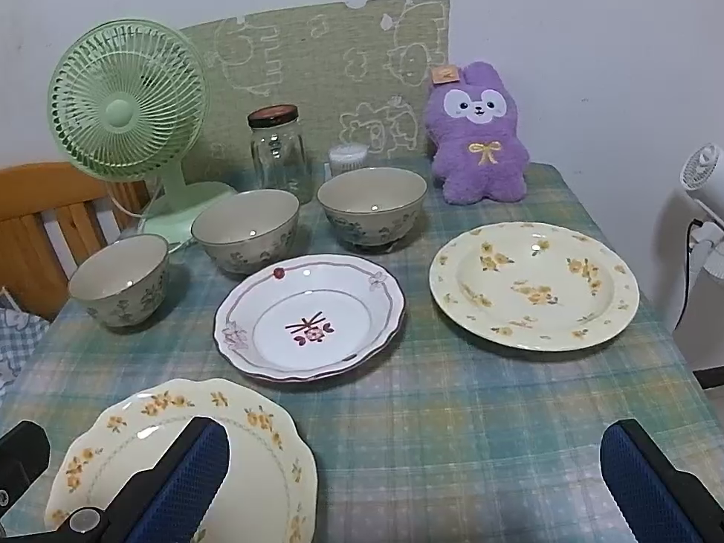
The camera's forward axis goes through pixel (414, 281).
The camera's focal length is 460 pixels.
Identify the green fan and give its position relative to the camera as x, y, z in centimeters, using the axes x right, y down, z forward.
(-33.1, -22.5, 42.5)
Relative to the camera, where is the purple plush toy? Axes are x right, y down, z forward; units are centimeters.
(8.3, -24.4, 60.3)
